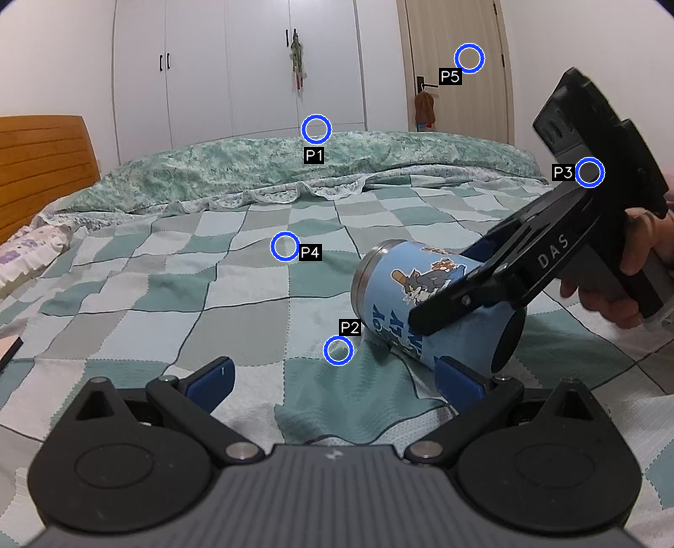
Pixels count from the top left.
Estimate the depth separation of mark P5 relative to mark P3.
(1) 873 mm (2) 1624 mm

(2)

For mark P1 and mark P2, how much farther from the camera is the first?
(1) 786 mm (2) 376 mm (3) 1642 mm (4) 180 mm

(3)

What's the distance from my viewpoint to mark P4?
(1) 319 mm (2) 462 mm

(2)

